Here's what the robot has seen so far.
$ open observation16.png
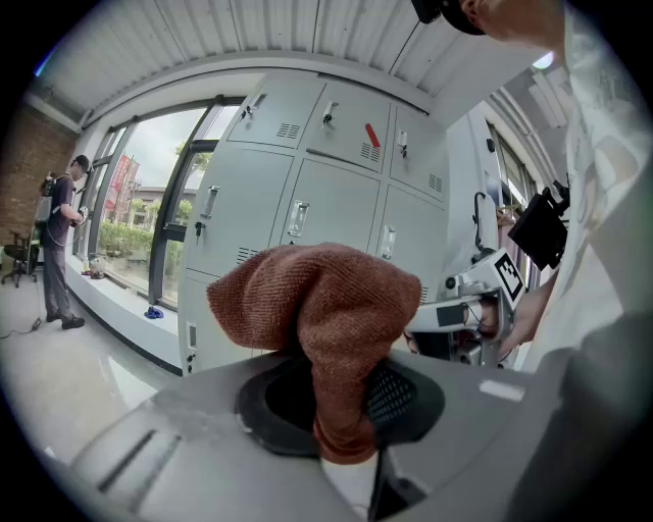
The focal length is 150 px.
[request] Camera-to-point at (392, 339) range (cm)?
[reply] About 6.7 centimetres
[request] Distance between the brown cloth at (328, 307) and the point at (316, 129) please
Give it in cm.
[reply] About 60.1 centimetres
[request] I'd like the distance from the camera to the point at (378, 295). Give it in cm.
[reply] About 6.7 centimetres
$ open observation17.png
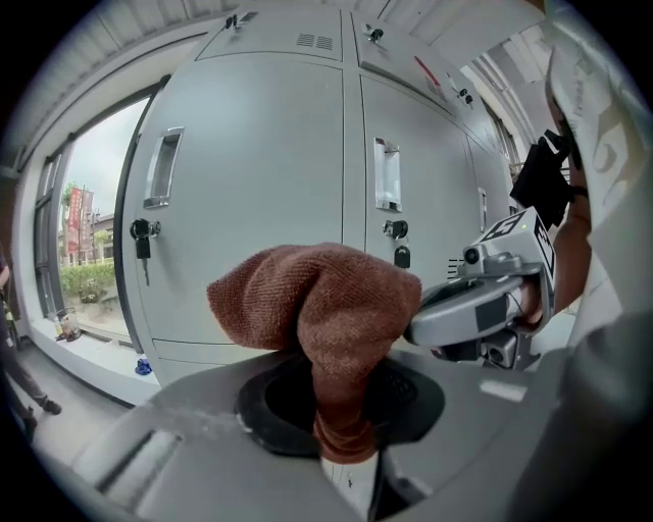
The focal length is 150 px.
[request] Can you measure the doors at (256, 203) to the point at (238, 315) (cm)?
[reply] About 12.4 centimetres
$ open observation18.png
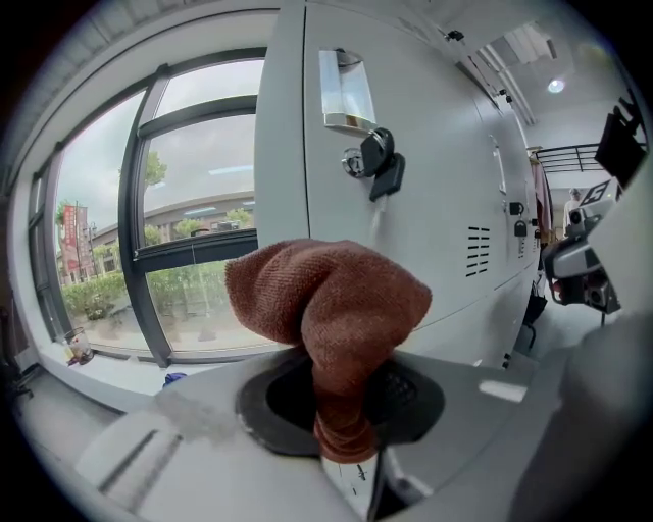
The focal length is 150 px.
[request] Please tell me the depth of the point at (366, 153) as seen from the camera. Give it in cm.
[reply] About 9.1 centimetres
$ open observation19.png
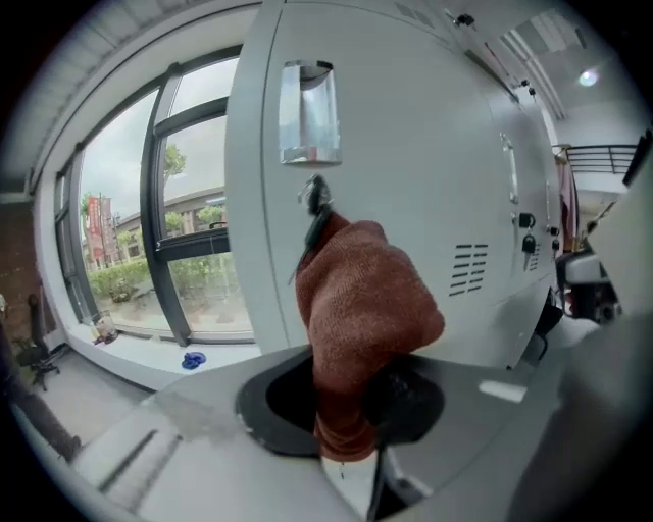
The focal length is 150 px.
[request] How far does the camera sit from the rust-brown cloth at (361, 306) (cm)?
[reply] About 6.7 centimetres
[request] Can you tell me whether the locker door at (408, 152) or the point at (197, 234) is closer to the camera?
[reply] The locker door at (408, 152)
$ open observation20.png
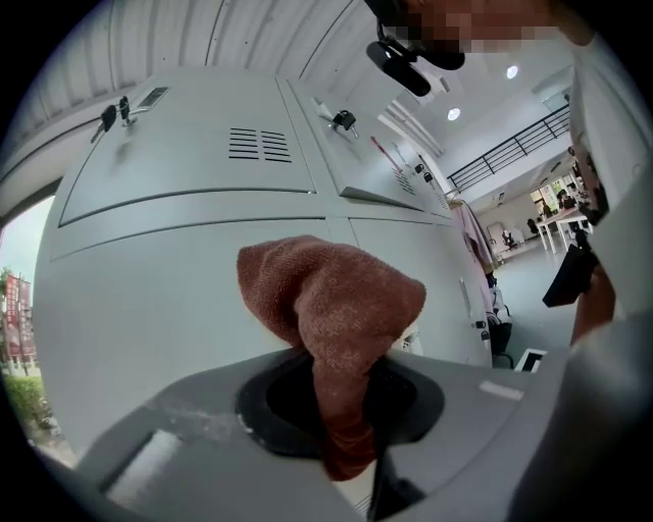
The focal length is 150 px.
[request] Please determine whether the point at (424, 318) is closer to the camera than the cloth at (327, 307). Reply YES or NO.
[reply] NO
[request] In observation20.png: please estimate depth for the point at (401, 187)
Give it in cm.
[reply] About 29.7 centimetres
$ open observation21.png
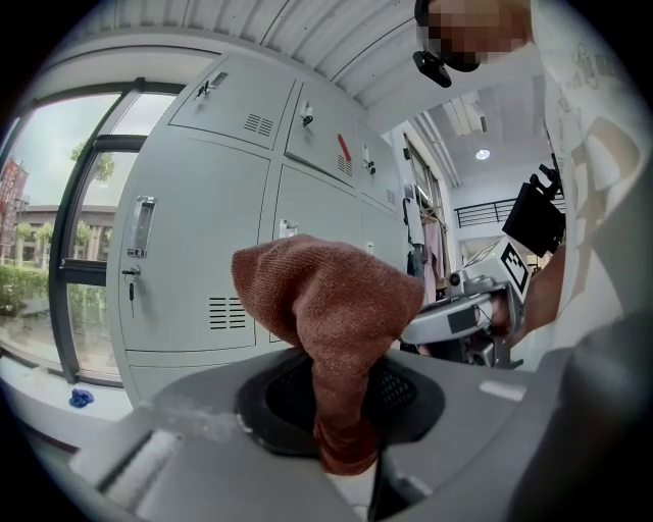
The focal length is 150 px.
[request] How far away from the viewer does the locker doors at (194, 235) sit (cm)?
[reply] About 22.2 centimetres
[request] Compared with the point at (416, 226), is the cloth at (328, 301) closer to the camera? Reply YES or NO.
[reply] YES
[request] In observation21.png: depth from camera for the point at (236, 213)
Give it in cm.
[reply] About 27.1 centimetres
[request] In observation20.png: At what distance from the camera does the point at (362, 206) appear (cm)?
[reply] About 19.9 centimetres
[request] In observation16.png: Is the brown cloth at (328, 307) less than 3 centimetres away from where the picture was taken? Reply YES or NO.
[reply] NO
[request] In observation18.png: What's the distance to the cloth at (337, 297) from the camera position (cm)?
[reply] About 6.5 centimetres
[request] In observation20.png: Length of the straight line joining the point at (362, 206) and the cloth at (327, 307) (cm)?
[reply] About 16.8 centimetres
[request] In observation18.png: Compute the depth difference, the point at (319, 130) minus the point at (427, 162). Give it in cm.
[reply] About -2.6 centimetres
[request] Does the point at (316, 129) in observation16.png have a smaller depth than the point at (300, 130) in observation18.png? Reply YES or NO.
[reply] NO
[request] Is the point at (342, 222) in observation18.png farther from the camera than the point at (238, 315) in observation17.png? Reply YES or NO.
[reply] YES
